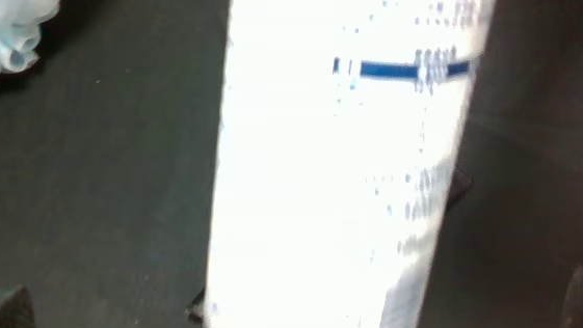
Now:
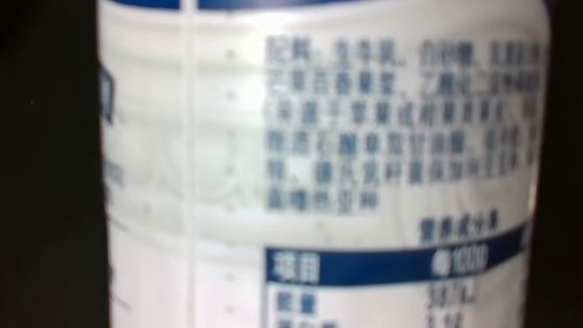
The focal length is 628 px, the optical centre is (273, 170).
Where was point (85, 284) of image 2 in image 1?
[125, 238]
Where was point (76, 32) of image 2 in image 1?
[142, 28]
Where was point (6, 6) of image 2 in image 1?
[86, 0]
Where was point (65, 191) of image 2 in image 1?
[117, 158]
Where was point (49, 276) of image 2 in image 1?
[95, 228]
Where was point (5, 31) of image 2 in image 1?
[82, 21]
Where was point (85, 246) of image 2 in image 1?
[129, 206]
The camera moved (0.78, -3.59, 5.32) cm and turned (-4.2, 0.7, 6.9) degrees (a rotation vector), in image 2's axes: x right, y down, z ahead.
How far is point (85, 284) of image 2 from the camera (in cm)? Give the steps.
Same point in image 1: (125, 238)
Lens distortion: small
Without the rotation = (125, 238) rotated by (4.2, -0.7, -6.9) degrees = (124, 210)
Disparity in y = 210 - 284 = -74 px
Pixels from centre = 210 - 170 = 40 px
Depth = (focal length * move down - pixels from centre * move ahead) / disparity = (628 * (-3.59) - 40 * 5.32) / (-74) = (-2254.52 - 212.8) / (-74) = -2467.32 / (-74) = 33.3 cm
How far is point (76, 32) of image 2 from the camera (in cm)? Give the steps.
Same point in image 1: (142, 28)
Lens distortion: small
Without the rotation = (142, 28) rotated by (4.2, -0.7, -6.9) degrees = (112, -4)
Disparity in x = 112 - 76 = 36 px
Pixels from centre = 112 - 273 = -161 px
Depth = (focal length * move right - pixels from centre * move ahead) / disparity = (628 * 0.78 - (-161) * 5.32) / 36 = (489.84 - (-856.52)) / 36 = 1346.36 / 36 = 37.4 cm
